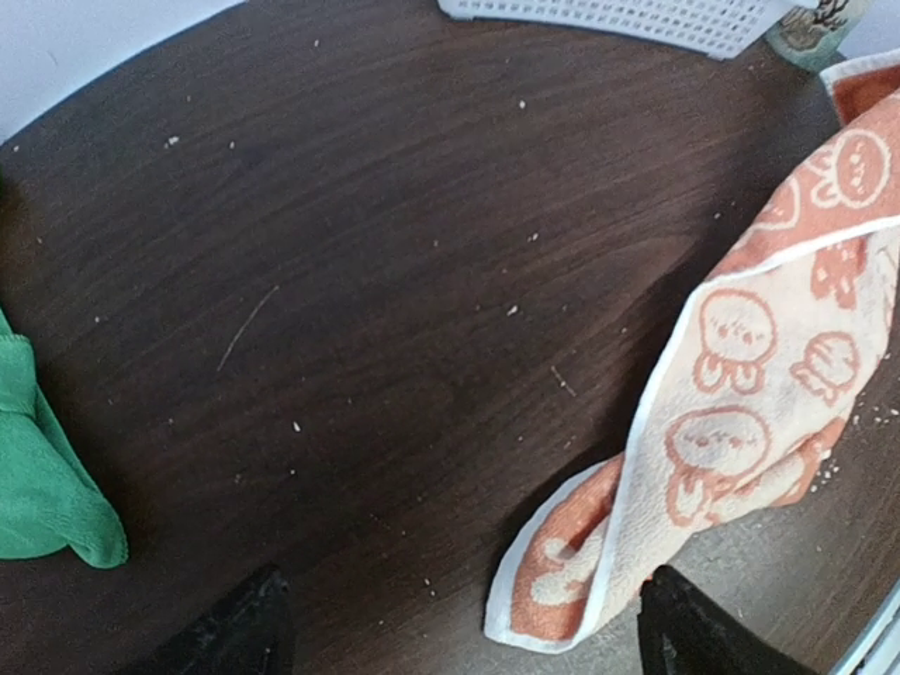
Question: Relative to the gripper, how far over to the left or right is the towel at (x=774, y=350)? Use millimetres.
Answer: Roughly 160 mm to the right.

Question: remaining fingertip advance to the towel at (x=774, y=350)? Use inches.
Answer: Still 5 in.

